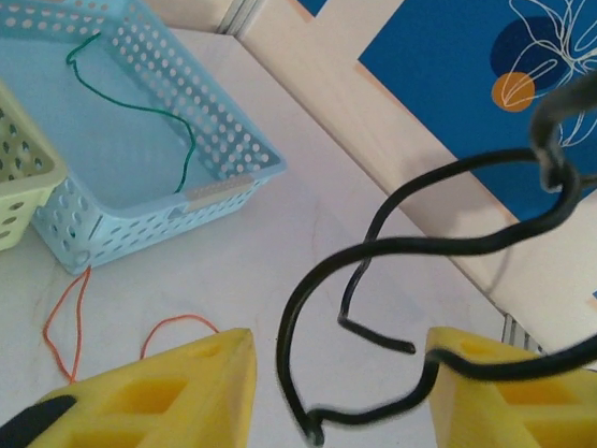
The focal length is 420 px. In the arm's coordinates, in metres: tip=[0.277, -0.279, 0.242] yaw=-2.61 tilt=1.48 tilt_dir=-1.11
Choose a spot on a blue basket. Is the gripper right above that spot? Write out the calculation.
Blue basket: pixel (119, 218)
Where the gripper would land: below the image
Error right in the image ≈ -0.067 m
Error up in the image ≈ 0.148 m
Image right, in the arm's axes = (cos(yaw), sin(yaw)) = (cos(-2.61), sin(-2.61)) = (-0.862, -0.507)
Image up, in the arm's axes = (-sin(yaw), cos(yaw)) = (0.507, -0.862)
Move = error right * image right + error up * image up = -0.067 * (-0.862, -0.507) + 0.148 * (0.507, -0.862) = (0.133, -0.094) m
Goal = tip + move = (0.277, -0.279) + (0.133, -0.094) = (0.410, -0.373) m
Length of the move = sqrt(0.133^2 + (-0.094)^2) = 0.163 m
Lined up (within 0.02 m)? 0.163 >= 0.02, so no
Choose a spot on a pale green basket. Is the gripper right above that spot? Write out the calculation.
Pale green basket: pixel (26, 168)
Where the gripper would land: below the image
Error right in the image ≈ -0.133 m
Error up in the image ≈ 0.176 m
Image right, in the arm's axes = (cos(yaw), sin(yaw)) = (cos(-2.61), sin(-2.61)) = (-0.862, -0.507)
Image up, in the arm's axes = (-sin(yaw), cos(yaw)) = (0.507, -0.862)
Move = error right * image right + error up * image up = -0.133 * (-0.862, -0.507) + 0.176 * (0.507, -0.862) = (0.204, -0.084) m
Goal = tip + move = (0.277, -0.279) + (0.204, -0.084) = (0.481, -0.363) m
Length of the move = sqrt(0.204^2 + (-0.084)^2) = 0.221 m
Lined up (within 0.02 m)? 0.221 >= 0.02, so no
